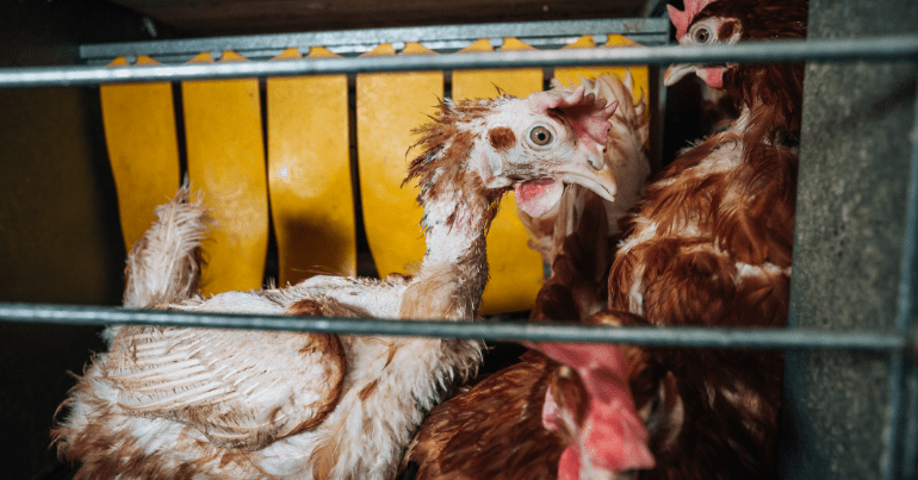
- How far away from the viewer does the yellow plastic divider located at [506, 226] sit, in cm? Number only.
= 41.1
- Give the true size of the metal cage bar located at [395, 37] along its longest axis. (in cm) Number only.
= 41.8
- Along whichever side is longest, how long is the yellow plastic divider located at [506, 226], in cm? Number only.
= 21.0
